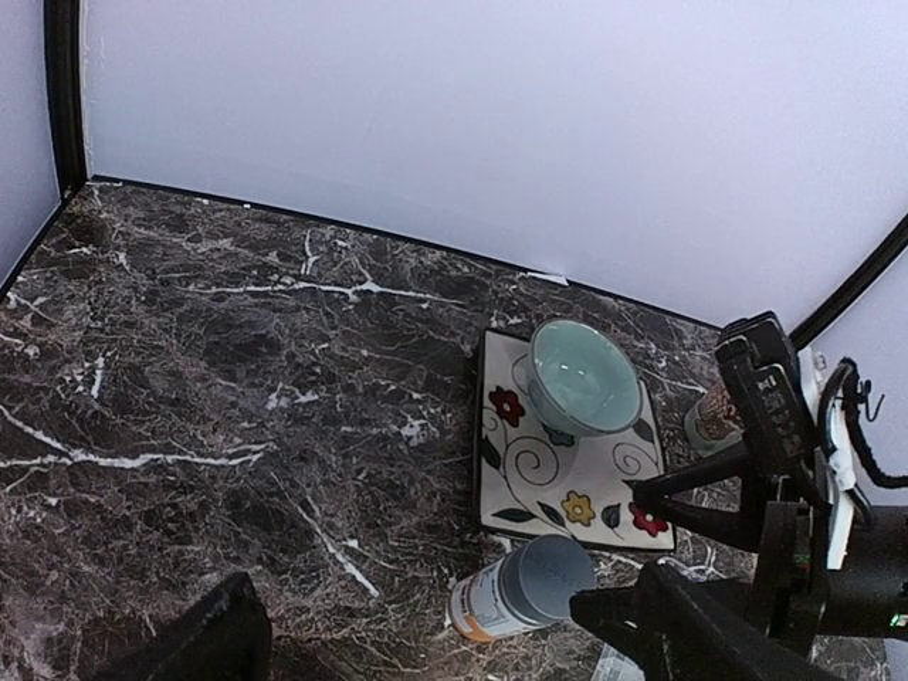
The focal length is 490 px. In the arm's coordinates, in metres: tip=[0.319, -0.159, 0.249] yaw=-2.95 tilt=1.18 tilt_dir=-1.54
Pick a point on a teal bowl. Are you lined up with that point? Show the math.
Teal bowl: pixel (585, 382)
Going straight down, the gripper lands at: (314, 661)
Offset right in the picture ≈ 0.216 m
Offset up in the picture ≈ 0.252 m
Picture right, in the arm's axes = (cos(yaw), sin(yaw)) = (cos(-2.95), sin(-2.95)) = (-0.982, -0.190)
Picture up, in the arm's axes = (-sin(yaw), cos(yaw)) = (0.190, -0.982)
Move = offset right × picture right + offset up × picture up = 0.216 × (-0.982, -0.190) + 0.252 × (0.190, -0.982) = (-0.164, -0.289) m
Goal = tip + move = (0.319, -0.159) + (-0.164, -0.289) = (0.155, -0.448) m
Distance to move = √((-0.164)² + (-0.289)²) = 0.332 m
Lined up (within 0.02 m)? 0.332 ≥ 0.02, so no
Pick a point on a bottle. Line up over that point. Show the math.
Bottle: pixel (521, 595)
Going straight down, the gripper lands at: (314, 661)
Offset right in the picture ≈ 0.093 m
Offset up in the picture ≈ 0.035 m
Picture right, in the arm's axes = (cos(yaw), sin(yaw)) = (cos(-2.95), sin(-2.95)) = (-0.982, -0.190)
Picture up, in the arm's axes = (-sin(yaw), cos(yaw)) = (0.190, -0.982)
Move = offset right × picture right + offset up × picture up = 0.093 × (-0.982, -0.190) + 0.035 × (0.190, -0.982) = (-0.085, -0.052) m
Goal = tip + move = (0.319, -0.159) + (-0.085, -0.052) = (0.234, -0.211) m
Distance to move = √((-0.085)² + (-0.052)²) = 0.100 m
Lined up already (within 0.02 m)? 0.100 ≥ 0.02, so no
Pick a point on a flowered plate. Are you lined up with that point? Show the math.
Flowered plate: pixel (546, 481)
Going straight down, the gripper lands at: (314, 661)
Offset right in the picture ≈ 0.179 m
Offset up in the picture ≈ 0.158 m
Picture right, in the arm's axes = (cos(yaw), sin(yaw)) = (cos(-2.95), sin(-2.95)) = (-0.982, -0.190)
Picture up, in the arm's axes = (-sin(yaw), cos(yaw)) = (0.190, -0.982)
Move = offset right × picture right + offset up × picture up = 0.179 × (-0.982, -0.190) + 0.158 × (0.190, -0.982) = (-0.146, -0.189) m
Goal = tip + move = (0.319, -0.159) + (-0.146, -0.189) = (0.173, -0.348) m
Distance to move = √((-0.146)² + (-0.189)²) = 0.239 m
Lined up (within 0.02 m)? 0.239 ≥ 0.02, so no
